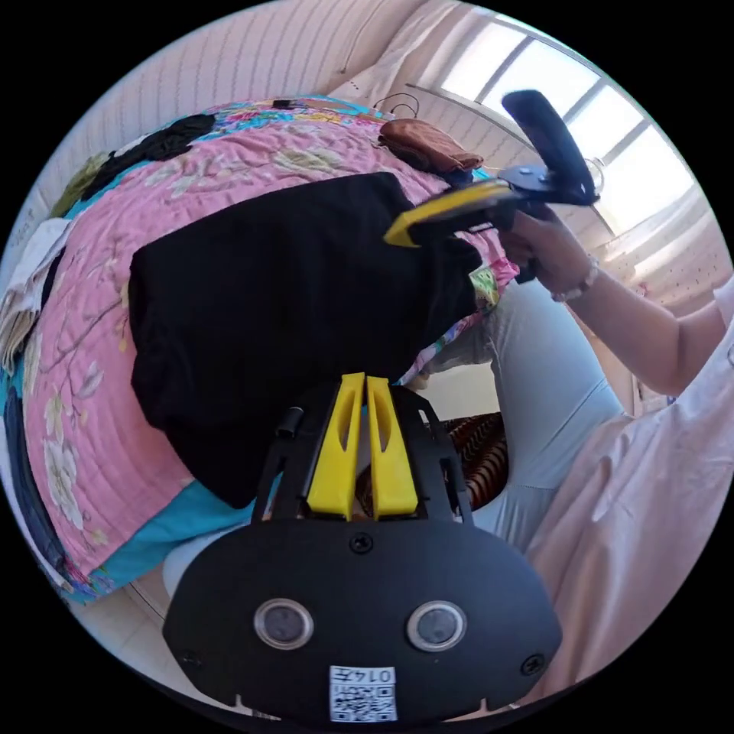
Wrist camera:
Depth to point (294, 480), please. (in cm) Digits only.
6.5

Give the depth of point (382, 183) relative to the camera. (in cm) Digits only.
27.1

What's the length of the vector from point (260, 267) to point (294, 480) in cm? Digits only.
24.0

